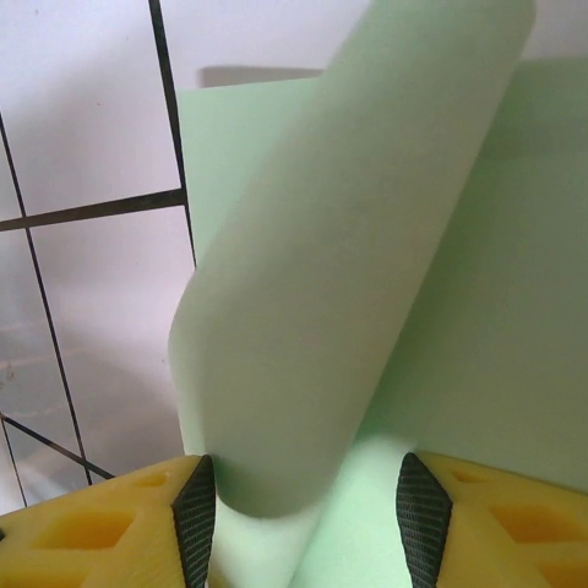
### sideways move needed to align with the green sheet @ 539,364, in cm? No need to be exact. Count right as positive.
+3

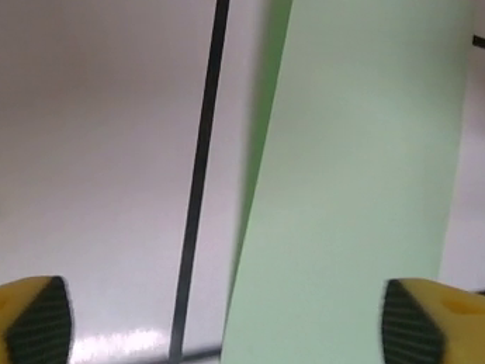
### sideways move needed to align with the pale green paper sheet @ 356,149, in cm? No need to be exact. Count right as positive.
+4

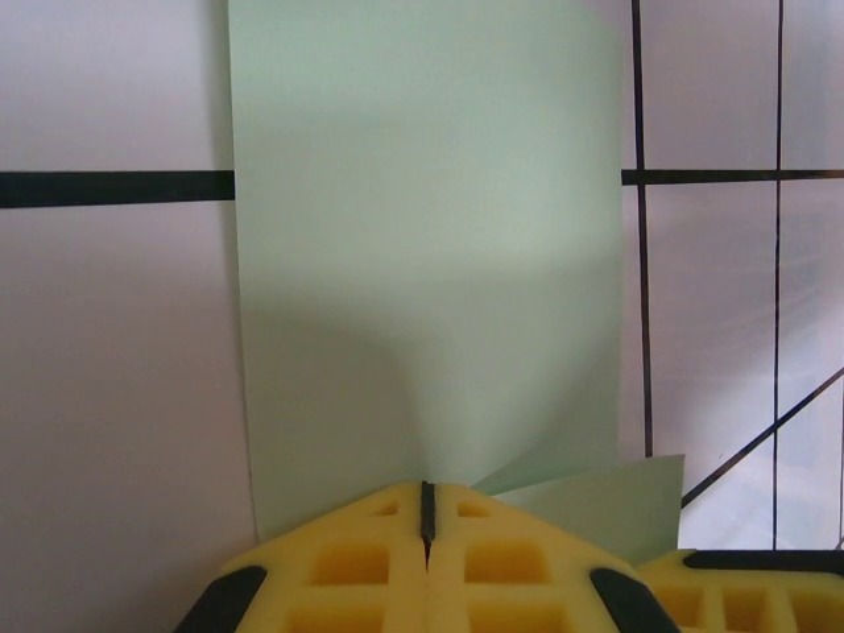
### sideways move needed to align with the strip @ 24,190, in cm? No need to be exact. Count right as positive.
-5

